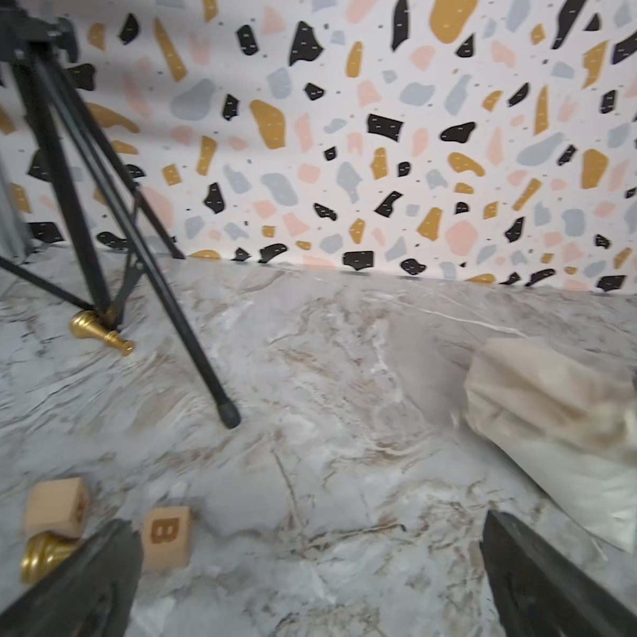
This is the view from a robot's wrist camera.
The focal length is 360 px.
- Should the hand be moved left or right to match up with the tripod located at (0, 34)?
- From what I can see, left.
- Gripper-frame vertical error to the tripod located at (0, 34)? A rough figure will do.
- The gripper's vertical error to the tripod located at (0, 34), expressed in its own frame, is 14 centimetres up.
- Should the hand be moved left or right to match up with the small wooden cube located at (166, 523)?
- From what I can see, left.
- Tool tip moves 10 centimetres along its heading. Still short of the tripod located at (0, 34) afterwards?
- Yes.
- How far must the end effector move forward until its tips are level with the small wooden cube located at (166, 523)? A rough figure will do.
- About 11 centimetres along the axis.
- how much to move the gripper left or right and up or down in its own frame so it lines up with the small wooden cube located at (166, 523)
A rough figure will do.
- It's 10 centimetres to the left and 14 centimetres down.
